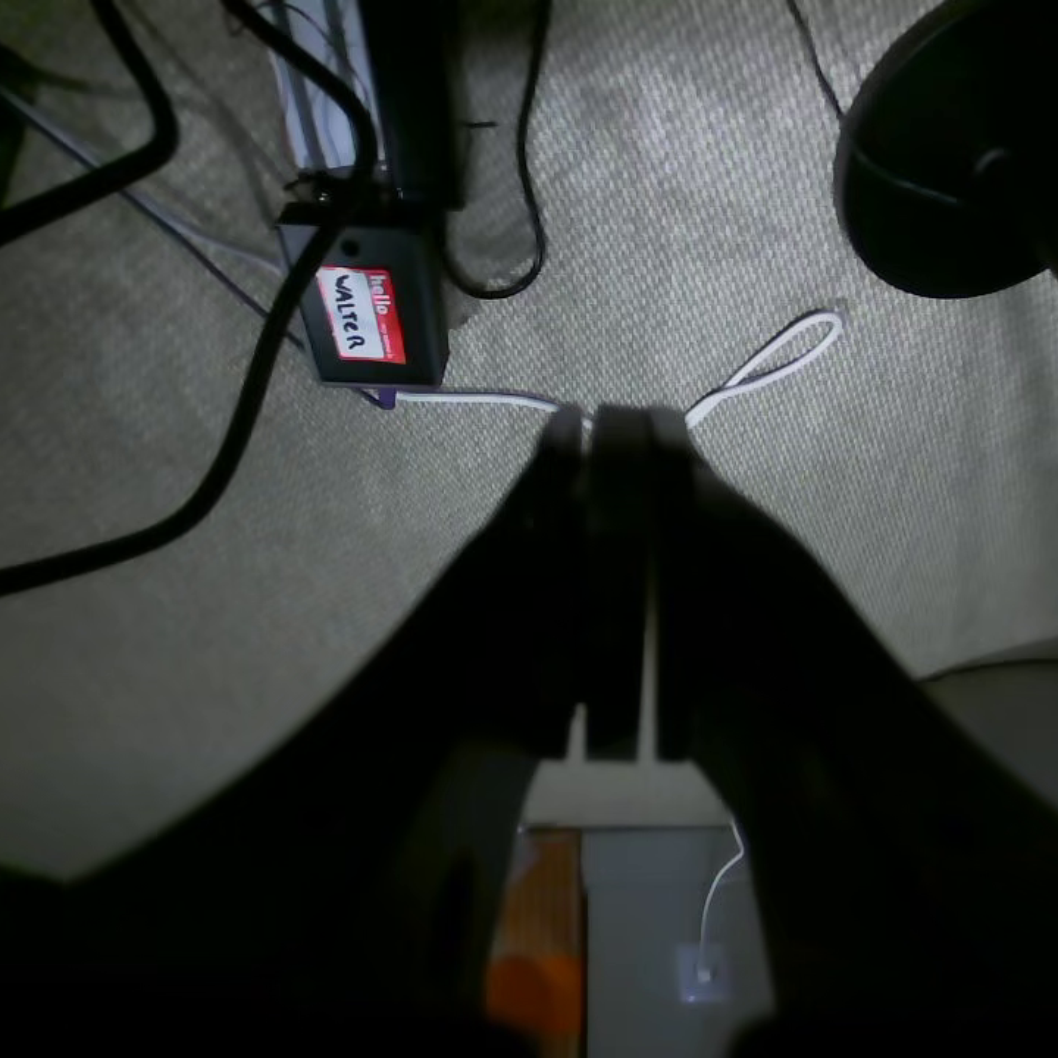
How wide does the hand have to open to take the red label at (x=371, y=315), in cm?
That'd be about 5.0cm.
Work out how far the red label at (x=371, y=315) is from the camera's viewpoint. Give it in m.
That's 0.555m.
